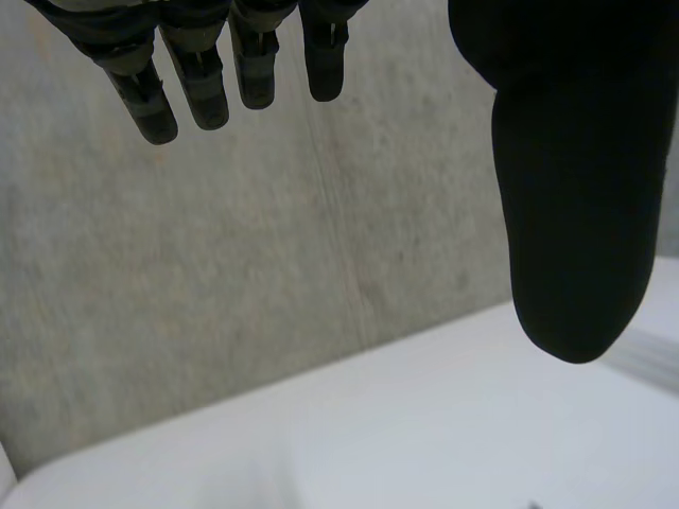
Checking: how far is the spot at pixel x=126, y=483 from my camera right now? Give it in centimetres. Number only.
52.7
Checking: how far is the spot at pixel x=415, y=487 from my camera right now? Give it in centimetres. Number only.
42.3
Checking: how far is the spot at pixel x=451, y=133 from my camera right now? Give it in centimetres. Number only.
73.7
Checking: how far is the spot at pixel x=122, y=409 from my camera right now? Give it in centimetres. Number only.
64.3
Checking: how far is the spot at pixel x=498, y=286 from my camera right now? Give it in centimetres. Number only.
80.7
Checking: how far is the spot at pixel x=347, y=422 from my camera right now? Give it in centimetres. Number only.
55.4
